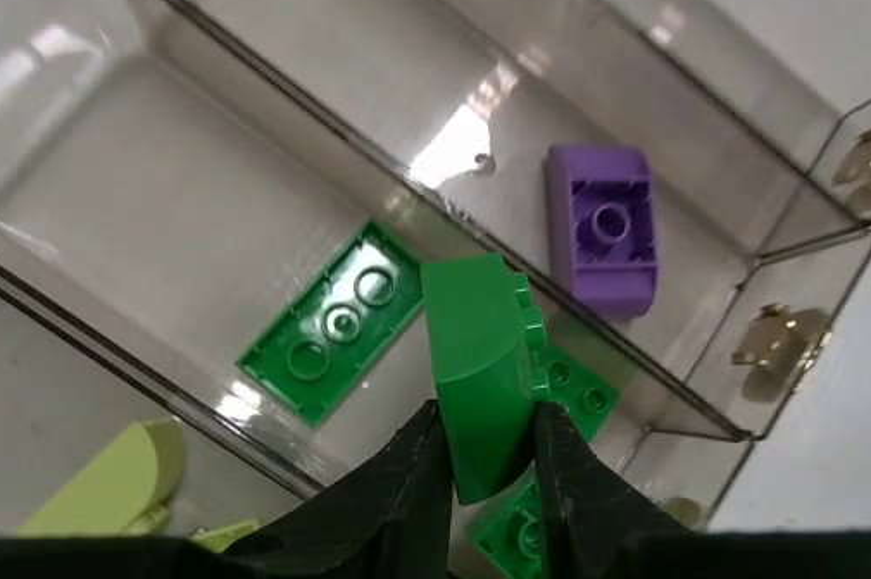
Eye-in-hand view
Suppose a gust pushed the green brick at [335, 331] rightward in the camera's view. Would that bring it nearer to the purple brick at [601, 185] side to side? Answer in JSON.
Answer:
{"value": "yes"}
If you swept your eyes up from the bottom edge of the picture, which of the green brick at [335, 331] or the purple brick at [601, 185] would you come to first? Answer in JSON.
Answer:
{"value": "the green brick"}
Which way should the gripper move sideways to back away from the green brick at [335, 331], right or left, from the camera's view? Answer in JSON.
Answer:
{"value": "right"}
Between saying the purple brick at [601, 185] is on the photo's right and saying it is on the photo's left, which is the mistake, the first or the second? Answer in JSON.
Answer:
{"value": "the second"}
